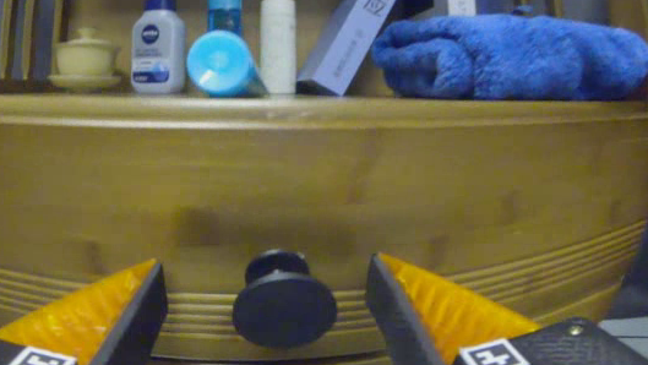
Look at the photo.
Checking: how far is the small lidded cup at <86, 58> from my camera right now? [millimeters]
352 millimeters
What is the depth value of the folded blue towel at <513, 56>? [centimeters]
18.5 centimeters
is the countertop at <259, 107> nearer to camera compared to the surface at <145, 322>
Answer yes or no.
No
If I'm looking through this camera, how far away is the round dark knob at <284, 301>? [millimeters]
124 millimeters
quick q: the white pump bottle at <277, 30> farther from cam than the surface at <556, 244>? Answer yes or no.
Yes
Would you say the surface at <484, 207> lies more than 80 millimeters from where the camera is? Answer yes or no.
Yes
